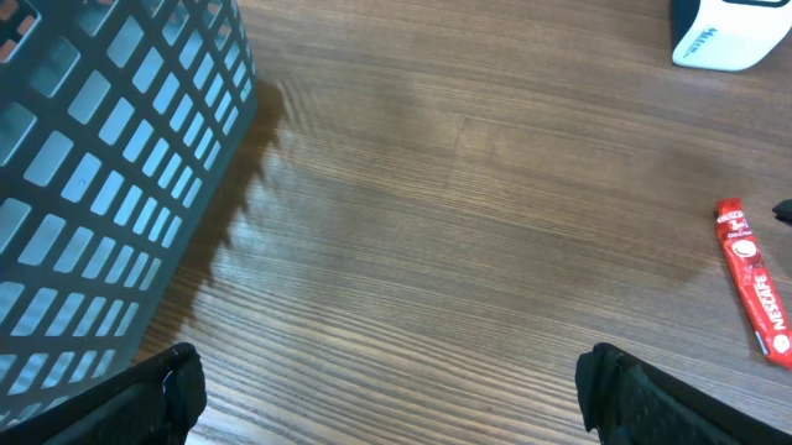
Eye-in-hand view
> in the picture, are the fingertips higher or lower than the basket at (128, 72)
The fingertips are lower in the picture.
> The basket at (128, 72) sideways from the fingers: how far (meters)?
For the basket at (128, 72): 0.148 meters to the left.
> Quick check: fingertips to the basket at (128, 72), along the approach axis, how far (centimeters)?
16.2 centimeters.
